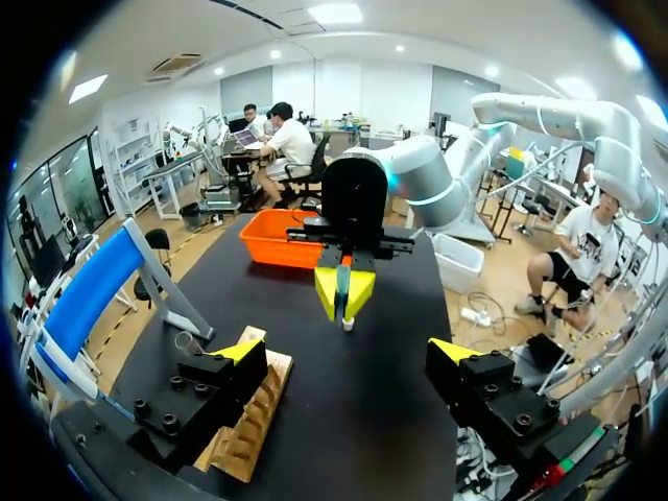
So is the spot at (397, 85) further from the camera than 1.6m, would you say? yes
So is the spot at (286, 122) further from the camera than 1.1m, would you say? yes
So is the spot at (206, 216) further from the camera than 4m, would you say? no
